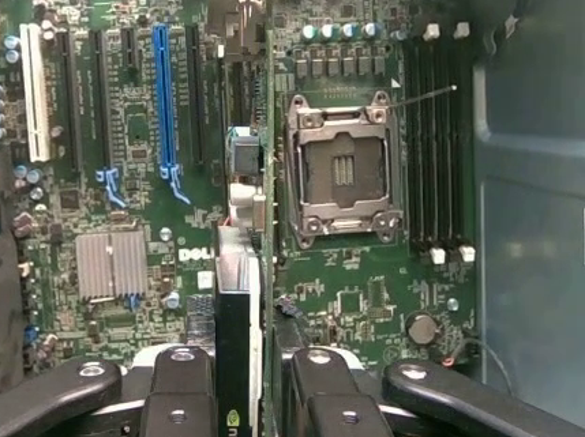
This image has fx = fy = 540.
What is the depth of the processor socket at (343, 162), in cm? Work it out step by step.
Real size: about 8.4 cm
Edges: (340, 108), (347, 233)
Size in the image = sqrt((347 - 340)^2 + (233 - 108)^2) = 125 px
Depth = focal length * real size / size in the image = 540 * 8.4 / 125 = 36.3 cm
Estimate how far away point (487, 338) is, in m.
0.363
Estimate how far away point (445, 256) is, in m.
0.356
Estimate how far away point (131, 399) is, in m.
0.097
